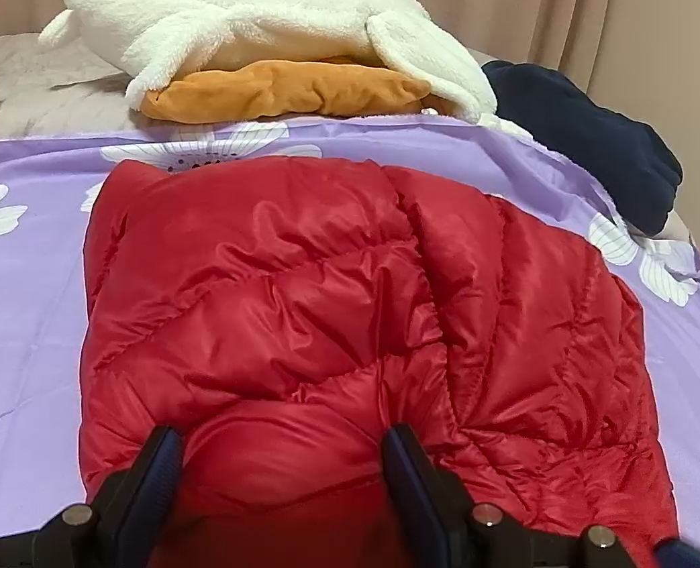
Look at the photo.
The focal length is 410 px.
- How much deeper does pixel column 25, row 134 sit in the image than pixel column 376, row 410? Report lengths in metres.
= 0.228
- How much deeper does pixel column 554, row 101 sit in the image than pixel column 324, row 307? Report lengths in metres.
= 0.356
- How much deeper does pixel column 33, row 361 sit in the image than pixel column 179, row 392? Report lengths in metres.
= 0.083
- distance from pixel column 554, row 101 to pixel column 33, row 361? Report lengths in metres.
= 0.609
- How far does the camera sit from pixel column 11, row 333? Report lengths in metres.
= 0.194
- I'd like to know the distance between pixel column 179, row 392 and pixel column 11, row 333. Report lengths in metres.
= 0.189
